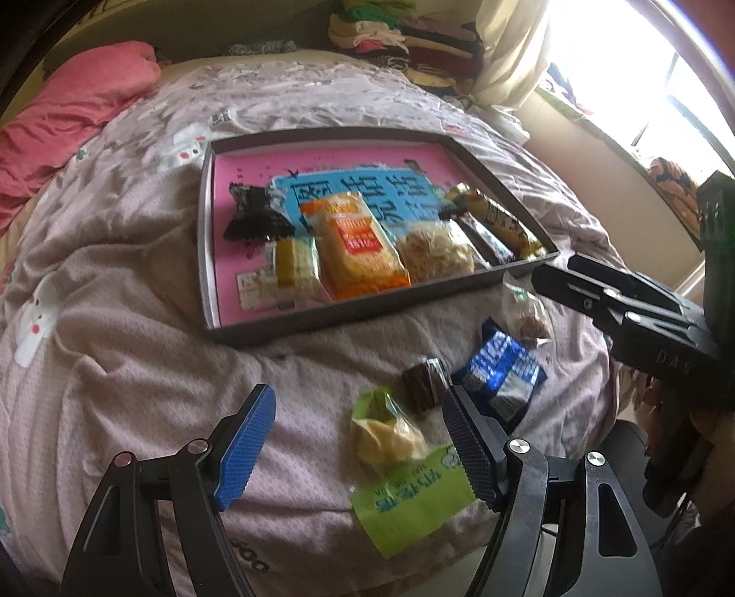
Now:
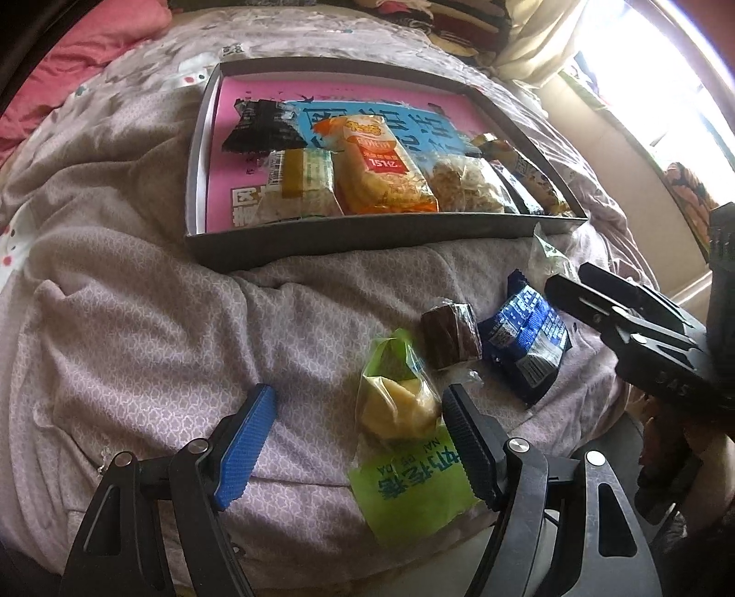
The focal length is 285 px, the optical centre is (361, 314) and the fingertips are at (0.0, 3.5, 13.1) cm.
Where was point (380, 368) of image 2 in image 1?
[368, 414]
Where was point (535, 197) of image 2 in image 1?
[506, 243]
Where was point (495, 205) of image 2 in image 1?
[463, 264]
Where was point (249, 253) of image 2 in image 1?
[256, 335]
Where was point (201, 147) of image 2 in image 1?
[205, 237]
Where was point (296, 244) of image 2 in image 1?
[293, 326]
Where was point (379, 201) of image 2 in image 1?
[359, 281]
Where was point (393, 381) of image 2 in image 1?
[377, 420]
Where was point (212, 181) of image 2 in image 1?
[219, 268]
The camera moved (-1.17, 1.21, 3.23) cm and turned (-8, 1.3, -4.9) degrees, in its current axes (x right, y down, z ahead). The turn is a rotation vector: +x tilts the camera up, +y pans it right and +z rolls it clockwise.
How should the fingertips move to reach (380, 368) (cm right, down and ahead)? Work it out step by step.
Match in image 1: (368, 414)
Lens distortion: small
With the camera's turn undone = (368, 414) rotated by (8, -1.3, 4.9) degrees = (355, 371)
Parallax in x = 355 − 380 = -25 px
Pixels from centre = 355 − 361 = -6 px
Depth = (focal length × move right − pixels from centre × move ahead) / parallax = (285 × (-1.17) − (-6) × 3.23) / (-25) = (-333.45 − (-19.38)) / (-25) = -314.07 / (-25) = 12.6 cm
Right of the camera = (x − centre x) × depth / focal length = (380 − 361) × 12.6 / 285 = 0.8 cm
Down from the camera = (y − centre y) × depth / focal length = (368 − 314) × 12.6 / 285 = 2.4 cm
Offset = (right, down, depth) − fingertips = (0.8, 2.4, 12.6) − (0.0, 3.5, 13.1) = (0.8, -1.1, -0.5) cm
Between the fingers? maybe
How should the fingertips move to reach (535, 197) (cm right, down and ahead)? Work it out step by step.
Match in image 1: (506, 243)
Lens distortion: too large to triangulate
Estimated depth ≈ 19.6 cm
Right of the camera ≈ 15.0 cm
Down from the camera ≈ -10.1 cm
Offset = (right, down, depth) − fingertips = (15.0, -10.1, 19.6) − (0.0, 3.5, 13.1) = (15.0, -13.6, 6.5) cm
Between the fingers? no
